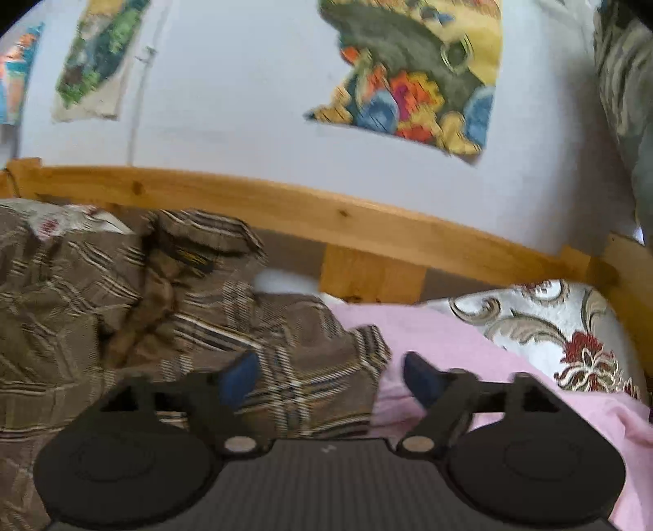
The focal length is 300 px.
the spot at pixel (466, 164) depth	13.8 inches
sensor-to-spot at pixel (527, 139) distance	12.7 inches
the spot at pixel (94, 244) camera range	12.3 inches
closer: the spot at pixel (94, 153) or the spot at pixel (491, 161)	the spot at pixel (491, 161)
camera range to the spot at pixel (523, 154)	13.0 inches
